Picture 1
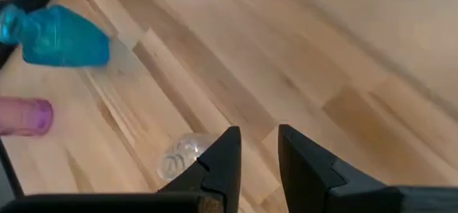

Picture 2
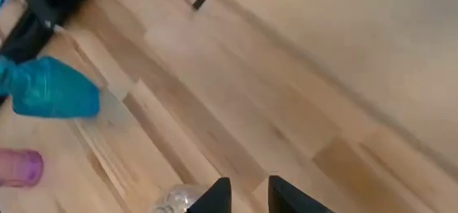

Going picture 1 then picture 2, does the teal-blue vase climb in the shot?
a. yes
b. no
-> b
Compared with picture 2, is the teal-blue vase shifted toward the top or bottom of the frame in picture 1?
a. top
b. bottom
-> a
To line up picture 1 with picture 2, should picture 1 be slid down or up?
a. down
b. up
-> a
